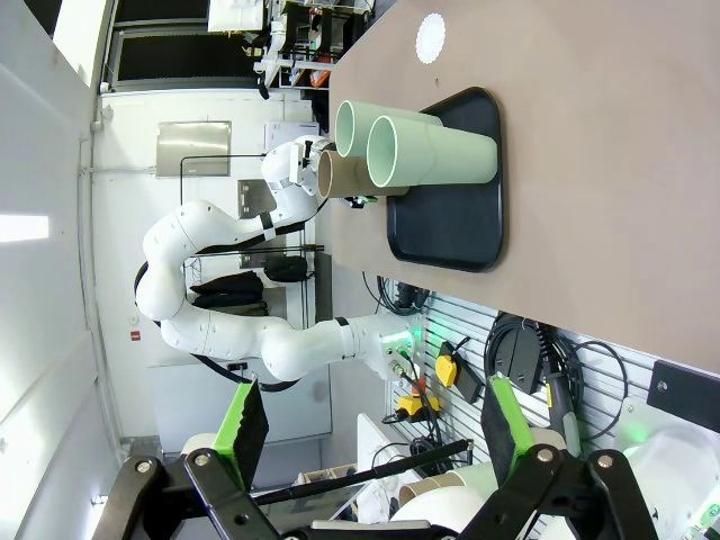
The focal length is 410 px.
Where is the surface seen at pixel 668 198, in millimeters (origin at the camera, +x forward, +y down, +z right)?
(289, -75, 276)

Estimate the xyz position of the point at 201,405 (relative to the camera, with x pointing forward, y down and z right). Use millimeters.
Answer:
(3880, 1278, -1644)

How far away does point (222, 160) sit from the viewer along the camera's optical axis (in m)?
4.019

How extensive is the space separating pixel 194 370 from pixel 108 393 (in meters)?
1.203

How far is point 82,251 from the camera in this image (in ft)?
11.495

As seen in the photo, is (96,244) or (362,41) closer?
(362,41)

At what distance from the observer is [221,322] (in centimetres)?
92.5

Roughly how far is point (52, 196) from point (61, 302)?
3.133 feet

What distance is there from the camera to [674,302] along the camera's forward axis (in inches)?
11.50

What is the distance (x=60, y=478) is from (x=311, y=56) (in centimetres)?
407.3

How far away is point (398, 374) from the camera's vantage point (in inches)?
40.02

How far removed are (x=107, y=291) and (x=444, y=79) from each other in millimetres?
4350

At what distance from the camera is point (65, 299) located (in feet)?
10.233

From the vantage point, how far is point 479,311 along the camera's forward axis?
31.72 inches

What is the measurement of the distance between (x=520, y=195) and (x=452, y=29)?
1.013 feet

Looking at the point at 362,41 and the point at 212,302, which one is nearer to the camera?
the point at 362,41

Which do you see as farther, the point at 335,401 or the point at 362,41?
the point at 335,401

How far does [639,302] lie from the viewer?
0.329 meters

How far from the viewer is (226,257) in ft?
13.483

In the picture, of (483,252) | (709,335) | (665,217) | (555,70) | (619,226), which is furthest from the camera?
(483,252)

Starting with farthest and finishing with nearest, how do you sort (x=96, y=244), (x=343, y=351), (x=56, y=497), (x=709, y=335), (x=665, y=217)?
(x=96, y=244)
(x=56, y=497)
(x=343, y=351)
(x=665, y=217)
(x=709, y=335)

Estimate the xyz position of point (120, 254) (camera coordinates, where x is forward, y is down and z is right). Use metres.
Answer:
(3.842, -0.286, -2.560)

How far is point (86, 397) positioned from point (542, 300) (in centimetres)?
422.8
